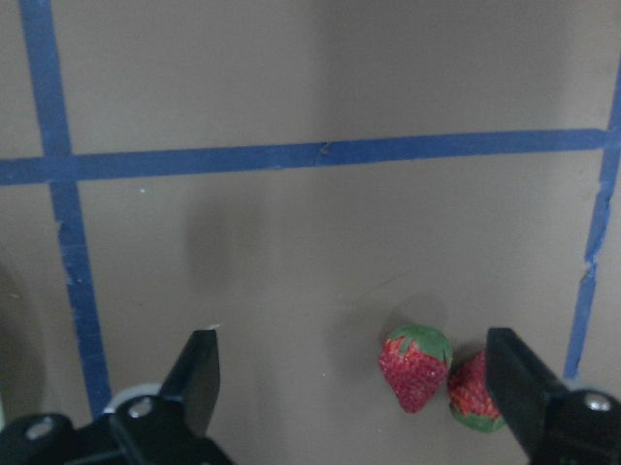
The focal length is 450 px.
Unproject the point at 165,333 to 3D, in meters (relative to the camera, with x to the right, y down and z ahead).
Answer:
(-0.065, 0.044, 0.194)

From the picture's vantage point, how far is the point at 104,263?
0.180 metres

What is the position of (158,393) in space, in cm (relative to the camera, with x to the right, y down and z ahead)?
(-3.9, 4.0, 11.0)

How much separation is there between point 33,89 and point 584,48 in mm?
220

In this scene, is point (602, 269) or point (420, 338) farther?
point (602, 269)

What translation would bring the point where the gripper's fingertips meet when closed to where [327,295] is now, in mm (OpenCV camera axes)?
(-7, -9, 45)

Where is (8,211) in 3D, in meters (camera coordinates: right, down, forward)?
(-0.115, -0.007, 0.168)

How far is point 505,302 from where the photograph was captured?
0.226 meters

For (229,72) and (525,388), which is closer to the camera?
(525,388)

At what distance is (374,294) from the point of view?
209mm

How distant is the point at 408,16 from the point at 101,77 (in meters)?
0.117

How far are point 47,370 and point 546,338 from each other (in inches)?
9.37

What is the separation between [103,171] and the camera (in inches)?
6.71

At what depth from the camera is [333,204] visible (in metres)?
0.192

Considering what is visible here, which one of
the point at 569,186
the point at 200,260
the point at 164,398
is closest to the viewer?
the point at 164,398

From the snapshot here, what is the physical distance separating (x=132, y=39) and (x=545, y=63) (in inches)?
6.55

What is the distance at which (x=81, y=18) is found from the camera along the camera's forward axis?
155 millimetres

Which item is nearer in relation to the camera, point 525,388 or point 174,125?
point 525,388

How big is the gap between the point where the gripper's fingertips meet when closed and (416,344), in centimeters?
5.1

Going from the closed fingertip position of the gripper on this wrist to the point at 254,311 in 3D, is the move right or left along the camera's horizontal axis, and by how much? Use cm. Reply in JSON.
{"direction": "left", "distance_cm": 3.9}

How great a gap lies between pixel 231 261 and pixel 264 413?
0.260 ft

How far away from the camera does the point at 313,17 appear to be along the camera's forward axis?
0.170 meters

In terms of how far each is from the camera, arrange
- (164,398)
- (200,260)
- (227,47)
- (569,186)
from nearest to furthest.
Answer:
(164,398) < (227,47) < (200,260) < (569,186)

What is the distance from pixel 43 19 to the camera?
0.153 metres

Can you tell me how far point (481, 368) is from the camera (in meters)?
0.217

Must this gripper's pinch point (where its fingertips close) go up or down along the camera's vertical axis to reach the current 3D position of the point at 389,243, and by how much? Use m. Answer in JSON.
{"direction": "up", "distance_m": 0.033}

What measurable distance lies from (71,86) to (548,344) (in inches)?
9.84
